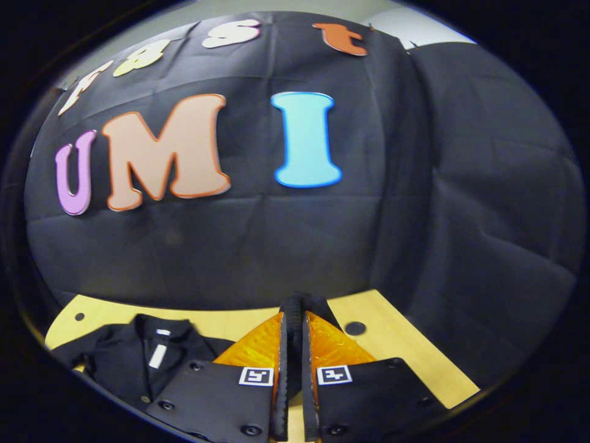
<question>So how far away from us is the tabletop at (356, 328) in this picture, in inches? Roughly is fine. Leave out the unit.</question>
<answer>15</answer>
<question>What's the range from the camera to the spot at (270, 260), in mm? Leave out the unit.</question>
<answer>517</answer>
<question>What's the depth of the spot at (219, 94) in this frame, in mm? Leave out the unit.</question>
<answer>400</answer>
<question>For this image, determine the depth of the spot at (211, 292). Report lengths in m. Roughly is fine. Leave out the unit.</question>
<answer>0.50</answer>
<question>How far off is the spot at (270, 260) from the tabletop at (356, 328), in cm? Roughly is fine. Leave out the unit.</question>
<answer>29</answer>
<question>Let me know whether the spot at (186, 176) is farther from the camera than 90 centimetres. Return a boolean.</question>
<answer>False</answer>
